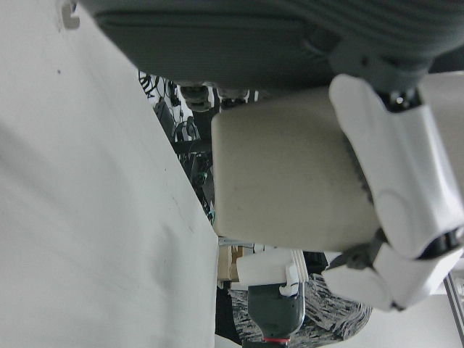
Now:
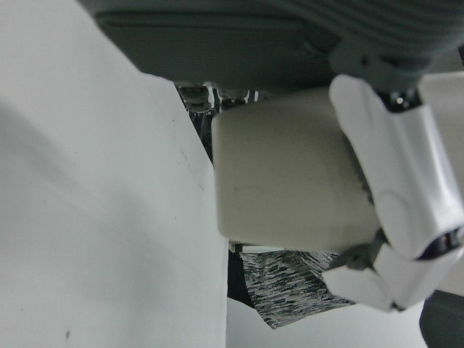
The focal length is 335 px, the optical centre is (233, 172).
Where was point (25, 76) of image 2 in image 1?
[35, 137]
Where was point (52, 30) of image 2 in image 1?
[60, 93]
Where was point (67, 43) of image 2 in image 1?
[72, 102]
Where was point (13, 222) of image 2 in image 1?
[19, 270]
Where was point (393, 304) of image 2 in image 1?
on the gripper
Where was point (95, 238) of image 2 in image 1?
[90, 279]
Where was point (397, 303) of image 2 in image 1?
on the gripper
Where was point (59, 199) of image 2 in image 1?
[60, 244]
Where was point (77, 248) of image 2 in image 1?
[74, 290]
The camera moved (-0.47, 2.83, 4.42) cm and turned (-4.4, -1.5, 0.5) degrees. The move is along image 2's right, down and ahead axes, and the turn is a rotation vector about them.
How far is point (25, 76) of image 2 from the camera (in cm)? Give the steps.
Match in image 1: (35, 137)
Lens distortion: small
With the camera's turn undone = (35, 137) rotated by (4.4, 1.5, -0.5) degrees = (44, 113)
Parallax in y = 113 - 76 = 37 px
Pixels from centre = 113 - 172 = -59 px
Depth = (focal length * move down - pixels from centre * move ahead) / parallax = (335 * 2.83 - (-59) * 4.42) / 37 = (948.05 - (-260.78)) / 37 = 1208.83 / 37 = 32.7 cm
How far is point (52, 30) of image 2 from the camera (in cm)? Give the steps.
Match in image 1: (60, 93)
Lens distortion: small
With the camera's turn undone = (60, 93) rotated by (4.4, 1.5, -0.5) degrees = (67, 68)
Parallax in y = 68 - 30 = 38 px
Pixels from centre = 68 - 172 = -104 px
Depth = (focal length * move down - pixels from centre * move ahead) / parallax = (335 * 2.83 - (-104) * 4.42) / 38 = (948.05 - (-459.68)) / 38 = 1407.73 / 38 = 37.0 cm
